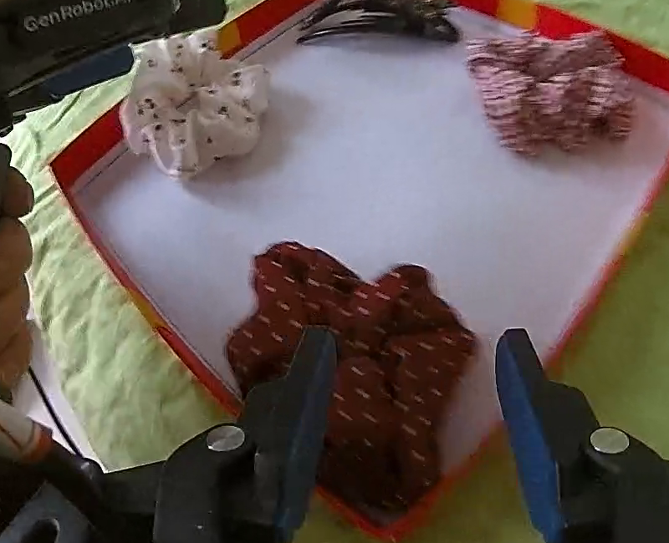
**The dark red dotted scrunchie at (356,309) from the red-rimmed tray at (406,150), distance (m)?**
0.106 m

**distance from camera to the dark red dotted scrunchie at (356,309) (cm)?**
16.9 cm

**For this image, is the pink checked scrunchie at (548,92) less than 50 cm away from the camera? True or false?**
true

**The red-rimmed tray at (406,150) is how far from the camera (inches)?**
9.6 in

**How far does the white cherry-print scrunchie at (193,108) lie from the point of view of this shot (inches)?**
10.2 in

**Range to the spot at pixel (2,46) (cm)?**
10.9 cm

